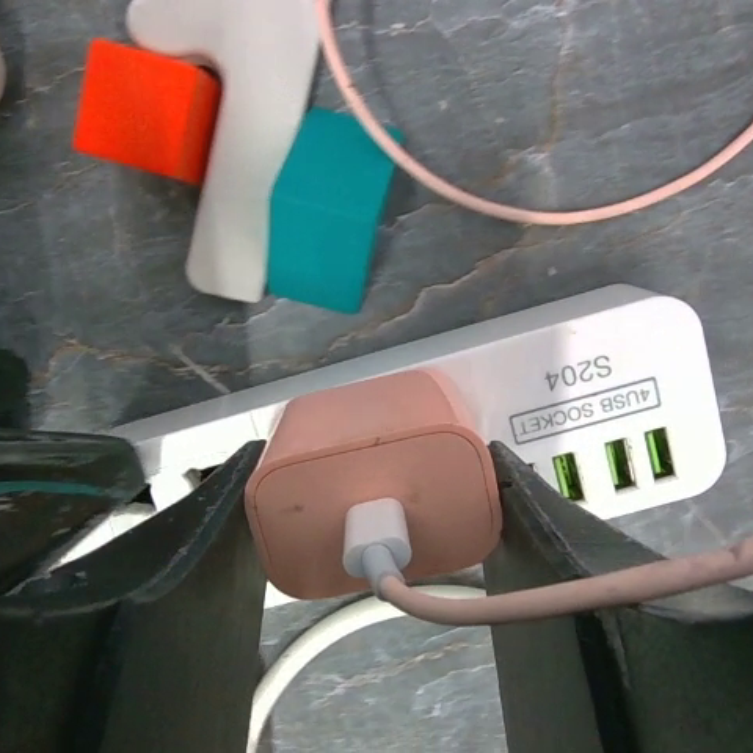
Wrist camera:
<question>Shove the white power strip toward the red cube near (145, 110): does it go left or right in this picture?</question>
<answer>left</answer>
<question>If the photo were read like a map with north at the top, which of the white power strip or the red cube near (145, 110) would be further north?</question>
<answer>the red cube</answer>
<question>Should the camera swing right or left to bring the white power strip toward the centre of the view?</question>
<answer>right</answer>
<question>If a divider were set up midway between the red cube near (145, 110) and the pink plug, which compartment would the pink plug end up in, from the camera's view: right or left?</question>
<answer>right</answer>
<question>Measuring in pixels up from the bottom edge of the photo, is the pink plug at a greater height than the red cube near (145, 110)?</question>
<answer>no</answer>
